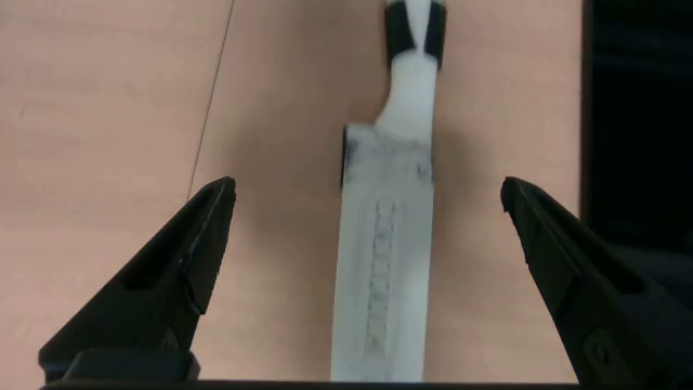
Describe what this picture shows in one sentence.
A pale, cleaver-shaped object lies on a light brown surface between two black gripper fingers, with a dark area at the right edge.
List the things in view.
Cleaver-shaped object, two gripper fingers, brown surface, dark area
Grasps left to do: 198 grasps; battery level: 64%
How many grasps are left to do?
198 grasps
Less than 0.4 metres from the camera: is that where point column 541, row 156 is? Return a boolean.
true
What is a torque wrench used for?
It is used to tighten a bolt or nut to a specific torque.
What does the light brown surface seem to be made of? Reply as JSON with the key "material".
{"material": "wood"}
